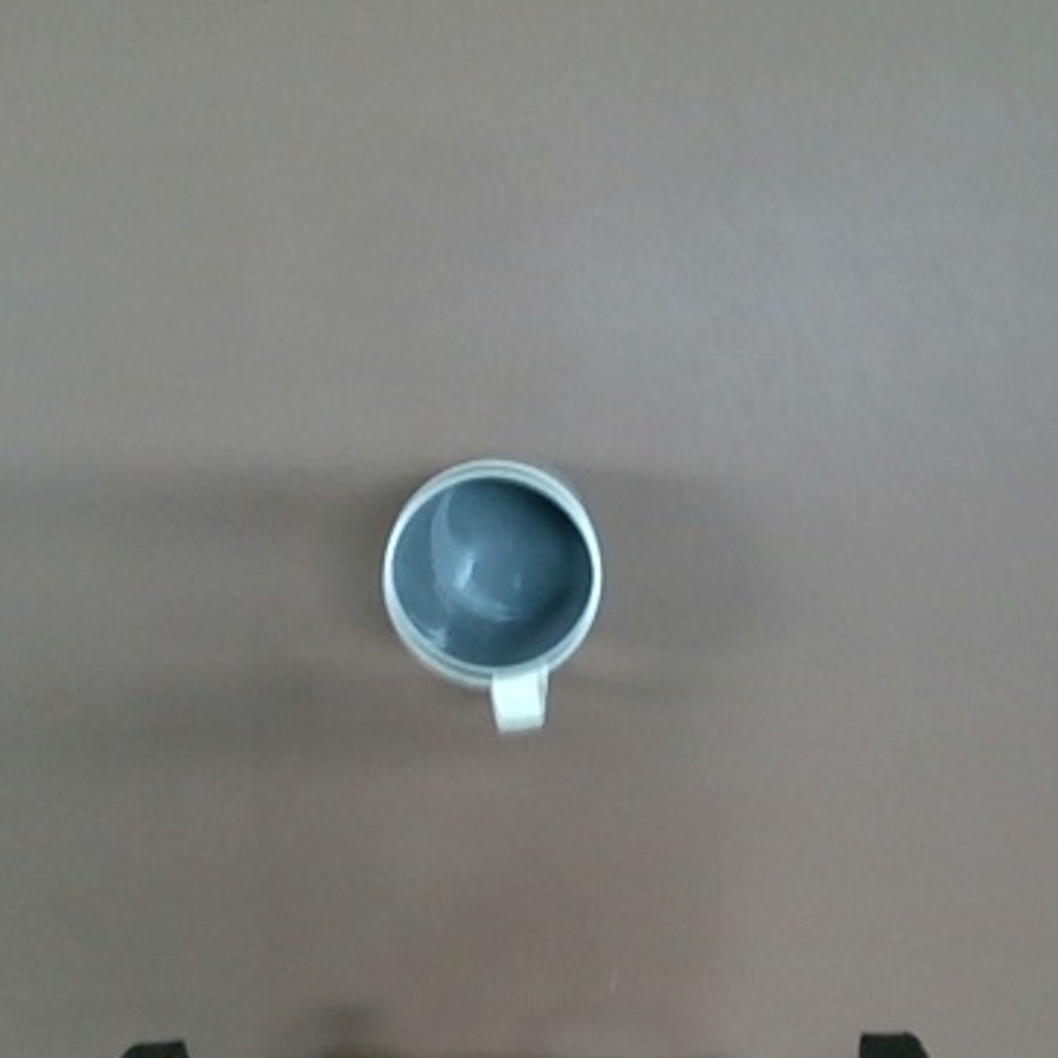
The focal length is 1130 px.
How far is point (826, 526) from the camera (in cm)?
50.8
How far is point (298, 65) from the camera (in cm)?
46.9
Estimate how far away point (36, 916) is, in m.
0.549
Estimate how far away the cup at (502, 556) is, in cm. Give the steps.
True size ≈ 9.2 cm
Edges: (443, 675), (546, 469)
Size in pixels = √((546 − 443)² + (675 − 469)²) = 230 px
Depth = focal length × true size / size in pixels = 1130 × 9.2 / 230 = 45.2 cm
